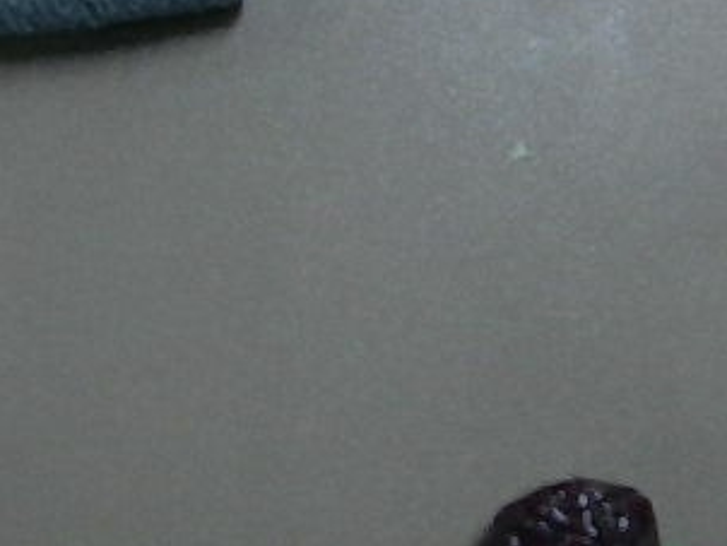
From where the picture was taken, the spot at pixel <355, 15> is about 18 centimetres away.
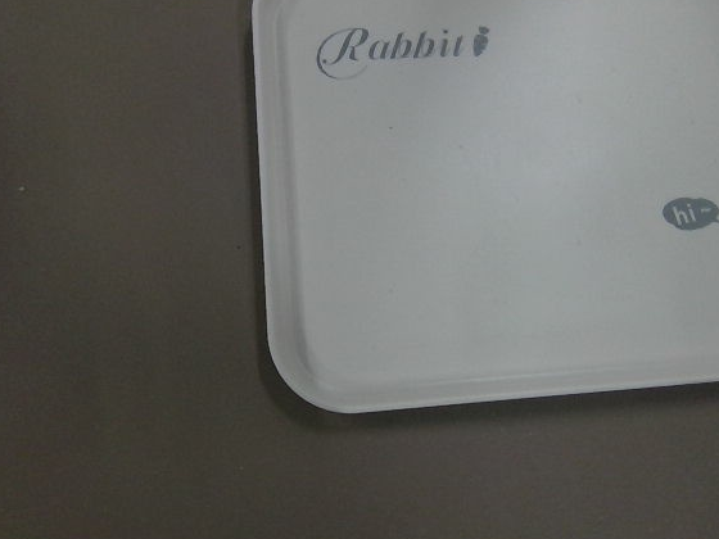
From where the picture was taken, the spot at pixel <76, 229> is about 26 centimetres away.
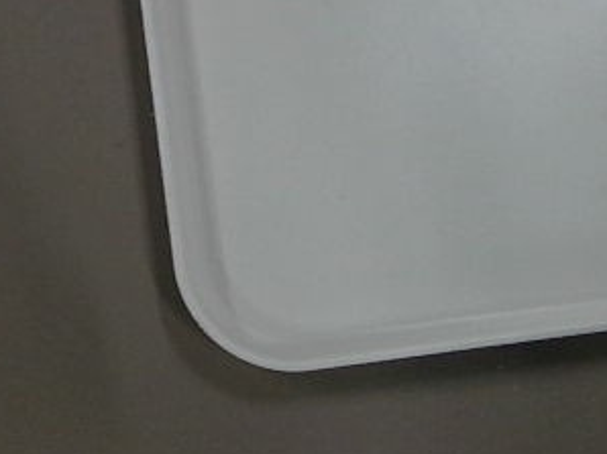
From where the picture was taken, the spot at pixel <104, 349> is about 28 centimetres away.
